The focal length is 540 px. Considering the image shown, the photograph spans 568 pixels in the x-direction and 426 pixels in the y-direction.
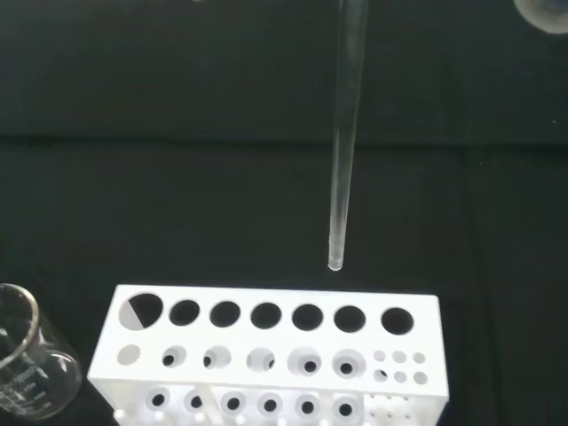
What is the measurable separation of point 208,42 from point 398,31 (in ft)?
0.847

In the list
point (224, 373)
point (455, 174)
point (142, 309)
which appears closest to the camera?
point (224, 373)

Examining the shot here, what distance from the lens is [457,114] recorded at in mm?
626

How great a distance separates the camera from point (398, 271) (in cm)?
49.6

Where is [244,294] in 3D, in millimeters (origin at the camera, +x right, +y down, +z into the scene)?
(-30, 58, 388)

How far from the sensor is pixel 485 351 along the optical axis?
0.444 metres

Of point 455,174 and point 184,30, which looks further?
point 184,30

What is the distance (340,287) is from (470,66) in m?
0.365

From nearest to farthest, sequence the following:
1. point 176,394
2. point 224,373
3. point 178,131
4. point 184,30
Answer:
1. point 224,373
2. point 176,394
3. point 178,131
4. point 184,30

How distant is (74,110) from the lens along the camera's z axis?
664mm

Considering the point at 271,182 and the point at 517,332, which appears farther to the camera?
the point at 271,182

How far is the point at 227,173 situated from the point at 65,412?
0.905 feet

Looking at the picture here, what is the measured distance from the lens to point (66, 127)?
2.116 feet

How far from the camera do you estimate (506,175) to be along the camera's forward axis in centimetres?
56.2

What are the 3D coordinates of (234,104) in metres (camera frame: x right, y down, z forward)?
(-0.063, -0.133, 0.658)

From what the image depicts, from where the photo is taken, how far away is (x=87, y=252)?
52.7 cm

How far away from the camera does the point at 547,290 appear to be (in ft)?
1.559

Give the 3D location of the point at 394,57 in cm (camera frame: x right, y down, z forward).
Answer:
(13.9, -20.2, 70.1)

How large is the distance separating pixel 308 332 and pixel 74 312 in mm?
237

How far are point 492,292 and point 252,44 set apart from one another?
453 millimetres

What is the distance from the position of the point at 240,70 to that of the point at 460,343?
0.435m

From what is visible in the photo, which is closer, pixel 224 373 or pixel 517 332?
pixel 224 373

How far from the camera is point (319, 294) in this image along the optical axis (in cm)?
38.4
